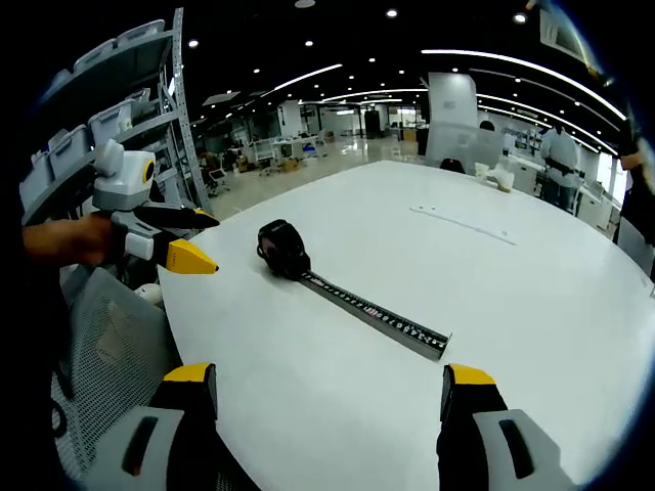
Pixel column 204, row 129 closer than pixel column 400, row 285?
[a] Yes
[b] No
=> b
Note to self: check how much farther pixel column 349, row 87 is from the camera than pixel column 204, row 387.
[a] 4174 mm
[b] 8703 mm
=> a
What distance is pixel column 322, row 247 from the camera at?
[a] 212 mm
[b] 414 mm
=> b
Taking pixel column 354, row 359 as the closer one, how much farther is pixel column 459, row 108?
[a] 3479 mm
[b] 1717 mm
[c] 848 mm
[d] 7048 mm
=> a
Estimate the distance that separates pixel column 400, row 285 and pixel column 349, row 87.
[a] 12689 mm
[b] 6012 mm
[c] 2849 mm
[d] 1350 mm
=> b
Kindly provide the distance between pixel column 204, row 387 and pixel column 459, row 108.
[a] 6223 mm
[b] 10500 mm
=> a
